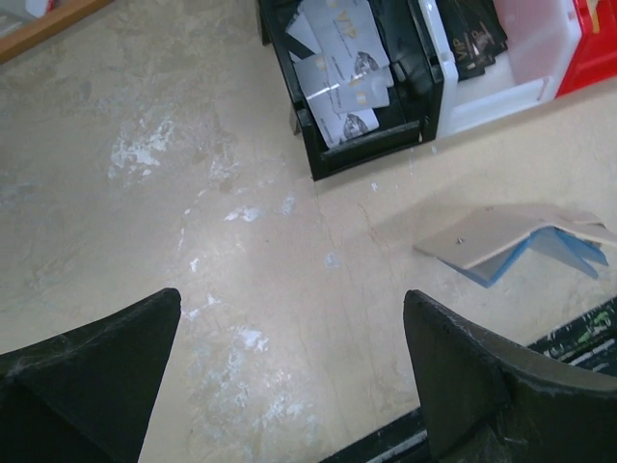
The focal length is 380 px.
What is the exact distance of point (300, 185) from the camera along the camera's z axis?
0.37 meters

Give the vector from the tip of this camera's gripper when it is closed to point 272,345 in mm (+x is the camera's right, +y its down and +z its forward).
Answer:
(-33, 86, 226)

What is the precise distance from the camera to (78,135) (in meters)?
0.35

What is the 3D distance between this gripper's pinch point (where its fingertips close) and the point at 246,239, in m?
0.23

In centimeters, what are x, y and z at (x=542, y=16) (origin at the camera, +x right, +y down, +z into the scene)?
(19.7, -18.8, 31.9)

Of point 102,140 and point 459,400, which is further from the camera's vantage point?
point 102,140

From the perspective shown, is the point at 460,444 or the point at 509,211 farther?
the point at 509,211

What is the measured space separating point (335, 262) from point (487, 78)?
0.24 m

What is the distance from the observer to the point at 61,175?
1.149ft

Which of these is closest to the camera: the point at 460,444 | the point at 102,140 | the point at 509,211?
the point at 460,444

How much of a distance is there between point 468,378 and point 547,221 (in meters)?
0.24

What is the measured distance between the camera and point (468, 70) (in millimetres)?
361

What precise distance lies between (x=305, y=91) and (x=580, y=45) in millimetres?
235

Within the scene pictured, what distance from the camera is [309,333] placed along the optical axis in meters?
0.38

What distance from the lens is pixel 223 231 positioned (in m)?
0.36

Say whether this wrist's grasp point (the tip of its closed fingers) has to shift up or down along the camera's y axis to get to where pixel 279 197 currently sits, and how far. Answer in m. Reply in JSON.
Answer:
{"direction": "up", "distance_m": 0.061}

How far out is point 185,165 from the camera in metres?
0.36

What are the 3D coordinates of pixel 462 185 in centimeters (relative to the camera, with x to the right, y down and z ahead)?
(15.2, -5.0, 38.0)

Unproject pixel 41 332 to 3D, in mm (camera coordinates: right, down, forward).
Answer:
(-261, 94, 357)

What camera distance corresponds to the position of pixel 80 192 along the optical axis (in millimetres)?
352

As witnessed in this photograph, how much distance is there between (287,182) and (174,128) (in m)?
0.12

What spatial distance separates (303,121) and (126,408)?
9.16 inches

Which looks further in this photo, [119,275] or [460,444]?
[119,275]

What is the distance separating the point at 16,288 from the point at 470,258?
409 mm

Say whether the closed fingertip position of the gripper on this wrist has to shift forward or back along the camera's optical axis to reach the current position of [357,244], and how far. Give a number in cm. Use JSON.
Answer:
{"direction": "forward", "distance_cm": 22.7}

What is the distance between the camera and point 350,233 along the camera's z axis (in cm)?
37.4

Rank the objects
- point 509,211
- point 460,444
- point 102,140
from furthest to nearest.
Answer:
1. point 509,211
2. point 102,140
3. point 460,444
